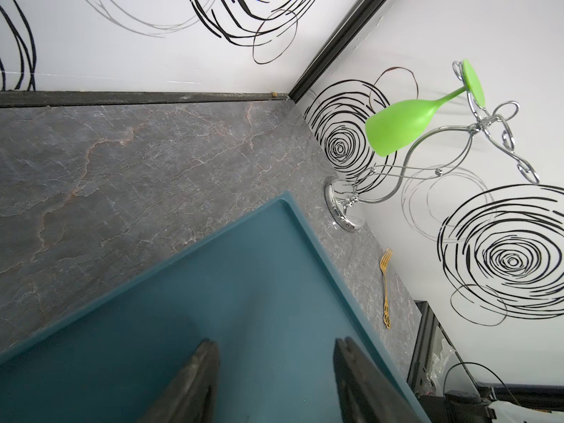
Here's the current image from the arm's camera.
Guess how far the spot at pixel column 317, row 200 is from the lens. Report lengths in m. Tell me briefly. Answer: Looks like 0.590 meters.
What's the z-distance of the spot at pixel column 163, row 365 from the camera in m? Answer in a sentence. Answer: It's 0.080 meters away.
Find the depth of the spot at pixel column 365, row 167. Report lengths in m. Tell me briefly. Answer: Estimated at 0.726 meters.
Depth of the spot at pixel column 459, row 253 from the viewer in m? Tell me briefly. Answer: Estimated at 0.653 meters.
How far from the spot at pixel column 459, row 253 is the spot at pixel column 365, row 167 in m? Tell me briefly. Answer: Around 0.333 meters.
The spot at pixel column 418, row 182 — depth in m? Tell me briefly. Answer: About 0.657 meters.
